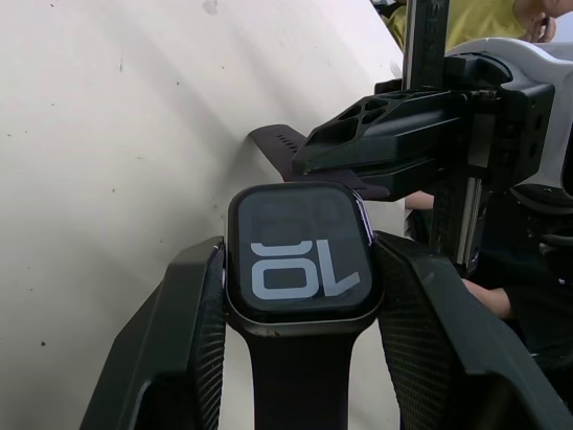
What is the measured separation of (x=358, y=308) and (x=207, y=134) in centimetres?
14.6

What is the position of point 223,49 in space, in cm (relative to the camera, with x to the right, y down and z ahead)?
(-3.9, -10.1, 24.8)

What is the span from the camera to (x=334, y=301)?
0.278 feet

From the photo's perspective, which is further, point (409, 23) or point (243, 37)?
point (243, 37)

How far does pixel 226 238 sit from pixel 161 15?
0.169 meters

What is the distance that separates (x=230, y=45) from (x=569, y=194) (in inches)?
7.87

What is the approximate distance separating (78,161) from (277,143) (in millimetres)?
93

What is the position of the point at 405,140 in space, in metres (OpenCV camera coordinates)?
(0.037, -0.023, 0.130)

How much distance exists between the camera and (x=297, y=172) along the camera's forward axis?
0.129m

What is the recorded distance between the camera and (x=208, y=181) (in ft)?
0.635

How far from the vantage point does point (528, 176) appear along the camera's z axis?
0.534 feet

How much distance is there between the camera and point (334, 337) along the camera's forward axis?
0.297 feet

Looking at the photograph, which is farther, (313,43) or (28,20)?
(313,43)

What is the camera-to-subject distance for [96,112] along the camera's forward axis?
0.158m

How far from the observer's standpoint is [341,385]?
0.094 m

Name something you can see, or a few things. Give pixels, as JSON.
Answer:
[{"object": "yellow shirt", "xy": [477, 1]}]

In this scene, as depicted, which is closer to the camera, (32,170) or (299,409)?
(299,409)

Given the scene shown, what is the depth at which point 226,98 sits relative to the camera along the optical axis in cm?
23.1
